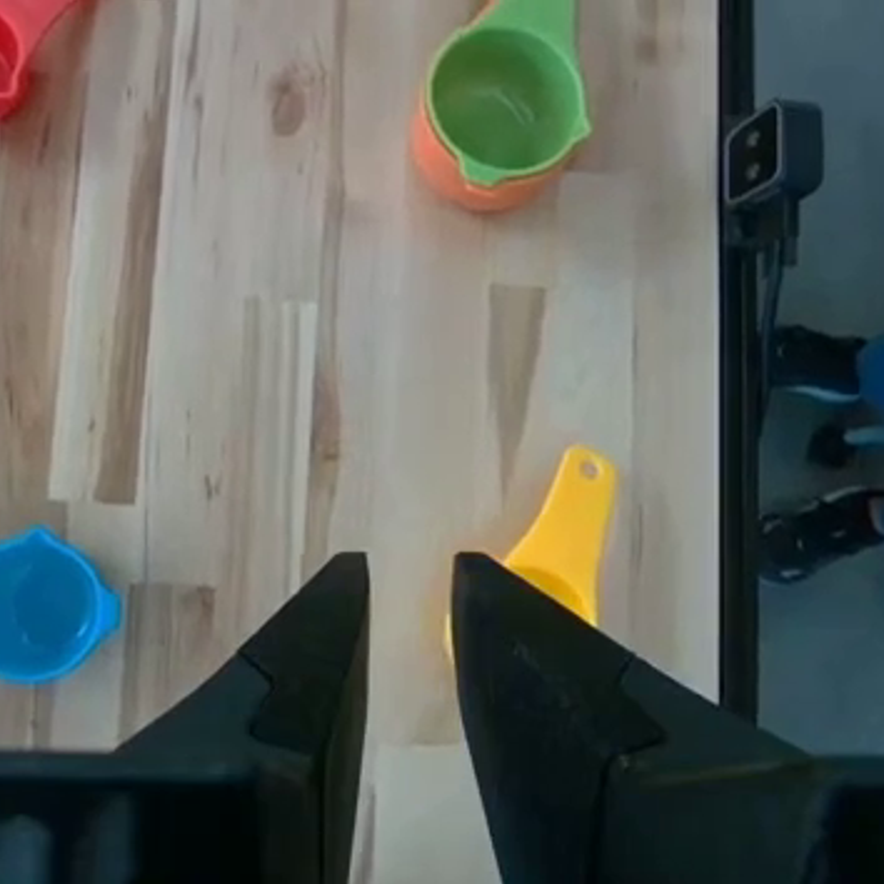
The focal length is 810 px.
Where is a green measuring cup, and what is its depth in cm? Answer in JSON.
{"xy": [503, 98], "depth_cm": 44.1}
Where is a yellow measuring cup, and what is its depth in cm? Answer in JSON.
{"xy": [553, 558], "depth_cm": 39.2}
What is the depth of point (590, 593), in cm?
39.2
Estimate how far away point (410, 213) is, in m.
0.446
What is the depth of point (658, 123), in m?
0.465
